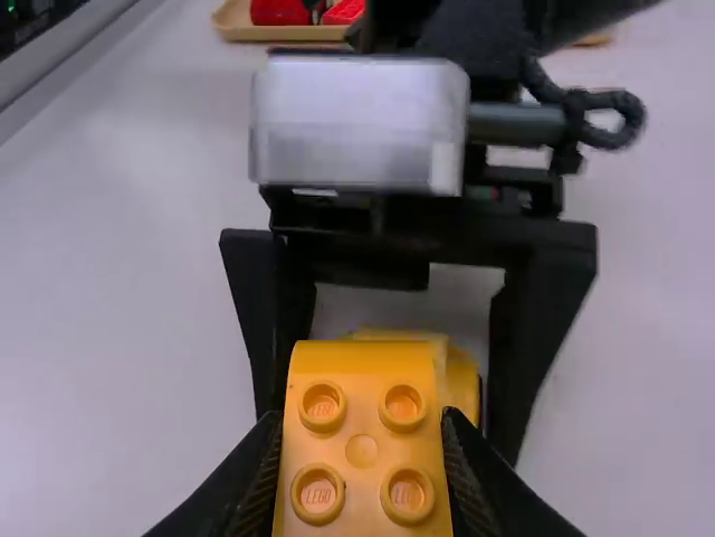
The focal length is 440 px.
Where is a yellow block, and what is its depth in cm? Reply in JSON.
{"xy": [361, 453], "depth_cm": 8.9}
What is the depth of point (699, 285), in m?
0.210
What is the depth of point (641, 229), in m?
0.236
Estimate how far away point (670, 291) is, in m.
0.208
